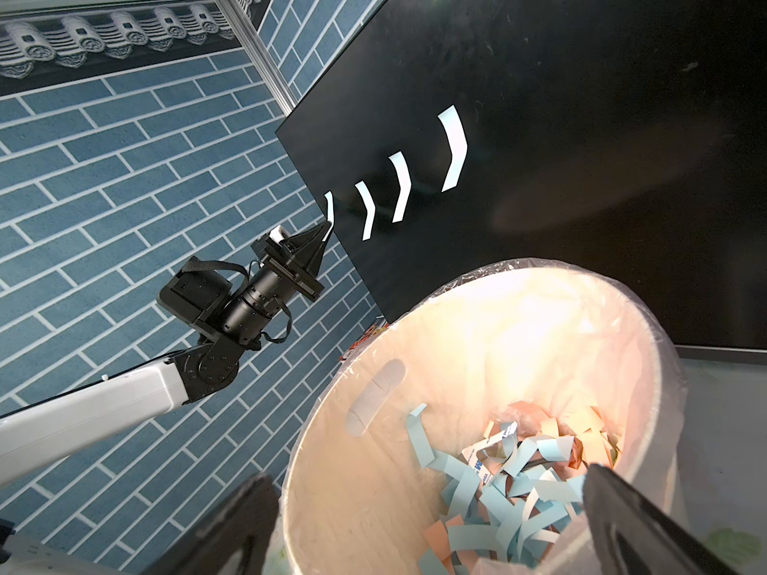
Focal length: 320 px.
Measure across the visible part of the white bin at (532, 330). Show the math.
Actual size ≈ 26.3 cm
Edges: (291, 458), (679, 364)
Size in the image = sqrt((679 - 291)^2 + (458 - 364)^2) = 399 px
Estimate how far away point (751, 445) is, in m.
0.352
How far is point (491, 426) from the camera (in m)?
0.379
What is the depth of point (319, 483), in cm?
26.1
